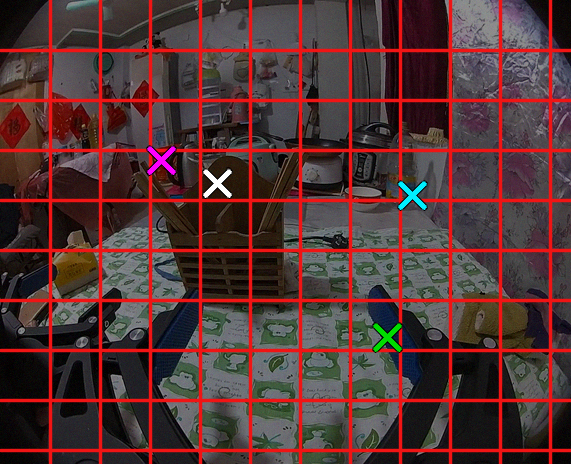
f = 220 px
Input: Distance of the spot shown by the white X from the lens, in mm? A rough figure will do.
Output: Around 282 millimetres.
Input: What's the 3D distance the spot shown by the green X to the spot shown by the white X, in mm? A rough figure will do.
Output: About 268 millimetres.
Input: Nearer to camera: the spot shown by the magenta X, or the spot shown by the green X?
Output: The spot shown by the green X is nearer.
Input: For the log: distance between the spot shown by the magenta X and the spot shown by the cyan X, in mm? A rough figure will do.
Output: About 2017 millimetres.
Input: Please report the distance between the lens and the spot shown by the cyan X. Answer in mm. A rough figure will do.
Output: Roughly 637 millimetres from the viewpoint.
